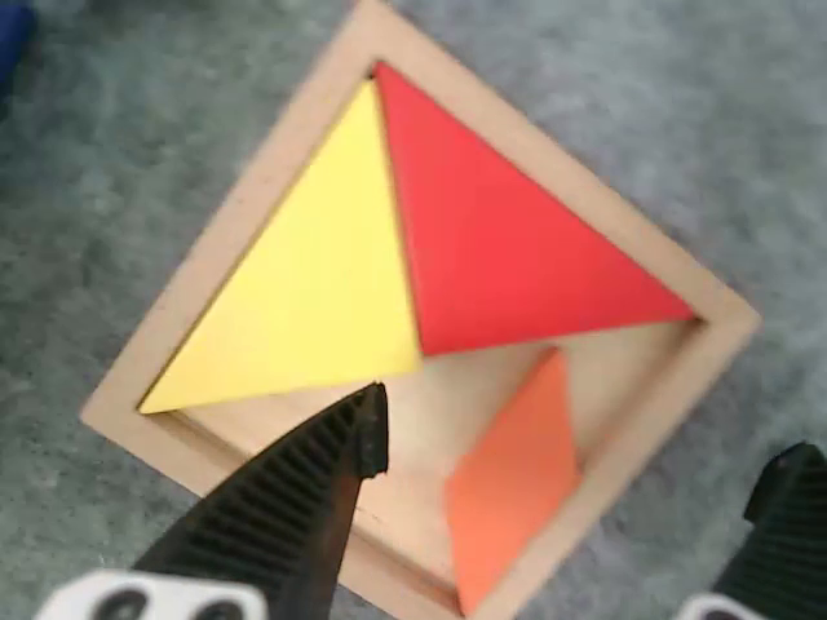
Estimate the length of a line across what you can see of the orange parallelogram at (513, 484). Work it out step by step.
Real size: about 2.9 cm
Edge pixels: (471, 451), (553, 516)
Apparent size = sqrt((553 - 471)^2 + (516 - 451)^2) = 105 px
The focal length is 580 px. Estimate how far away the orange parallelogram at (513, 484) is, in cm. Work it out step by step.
Depth = focal length * real size / apparent size = 580 * 2.9 / 105 = 16.0 cm
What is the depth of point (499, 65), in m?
0.144
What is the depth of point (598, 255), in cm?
14.7
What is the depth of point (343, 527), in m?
0.100
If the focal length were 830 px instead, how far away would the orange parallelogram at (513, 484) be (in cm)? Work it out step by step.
Depth = focal length * real size / apparent size = 830 * 2.9 / 105 = 22.9 cm
